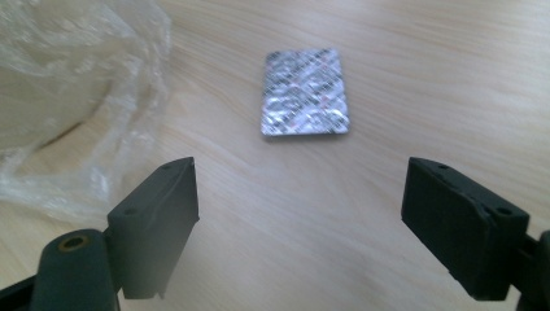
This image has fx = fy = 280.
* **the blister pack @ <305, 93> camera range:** 21 cm
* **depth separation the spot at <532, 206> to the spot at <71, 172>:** 4 cm
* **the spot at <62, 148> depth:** 21 cm
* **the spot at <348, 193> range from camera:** 17 cm
